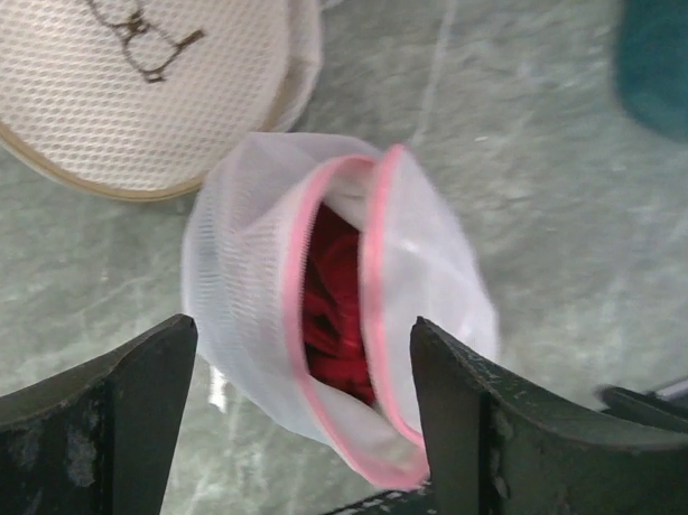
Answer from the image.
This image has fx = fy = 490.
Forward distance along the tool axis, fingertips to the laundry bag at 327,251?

69 mm

